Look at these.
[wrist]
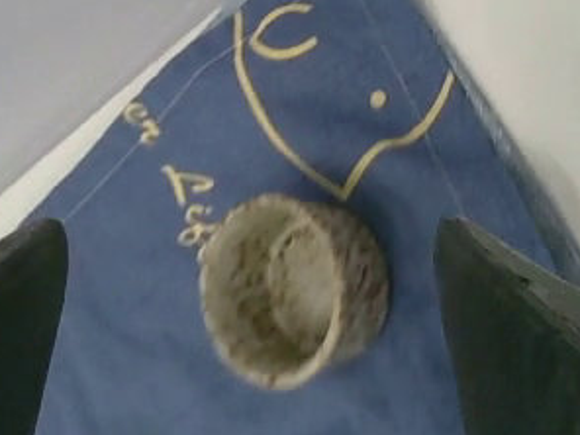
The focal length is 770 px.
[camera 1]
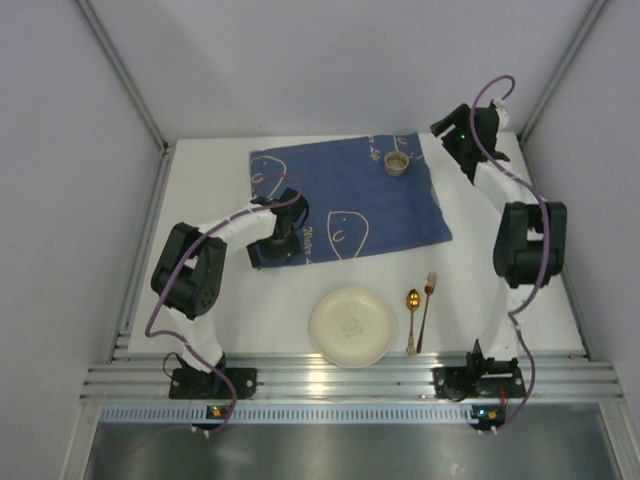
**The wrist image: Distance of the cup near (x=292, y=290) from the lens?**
32.6 centimetres

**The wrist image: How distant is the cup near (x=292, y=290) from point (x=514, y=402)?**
21.7 centimetres

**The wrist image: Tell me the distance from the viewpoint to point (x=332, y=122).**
32.2 centimetres

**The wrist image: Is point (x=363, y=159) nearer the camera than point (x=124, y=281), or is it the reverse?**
point (x=363, y=159)

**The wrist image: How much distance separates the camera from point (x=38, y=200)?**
46.8 centimetres

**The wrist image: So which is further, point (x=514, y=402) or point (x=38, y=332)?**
point (x=38, y=332)

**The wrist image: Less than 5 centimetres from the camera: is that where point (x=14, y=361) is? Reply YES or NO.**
NO

